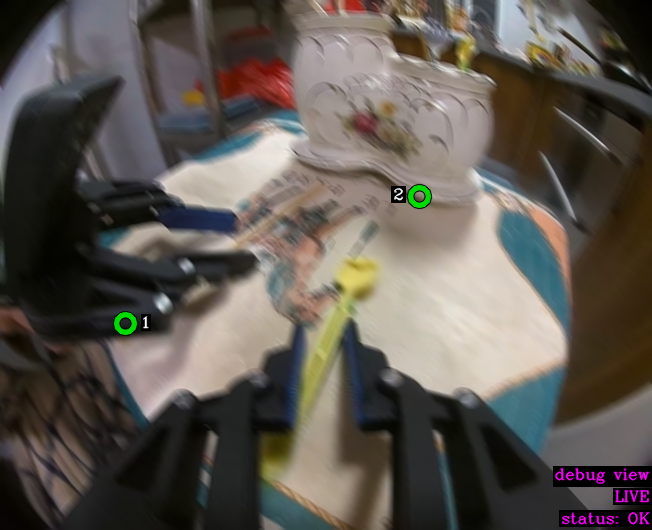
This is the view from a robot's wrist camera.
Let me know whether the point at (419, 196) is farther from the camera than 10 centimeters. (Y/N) Y.
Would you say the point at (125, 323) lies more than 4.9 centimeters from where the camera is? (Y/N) Y.
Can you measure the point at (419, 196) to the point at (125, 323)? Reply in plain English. About 20.7 centimeters.
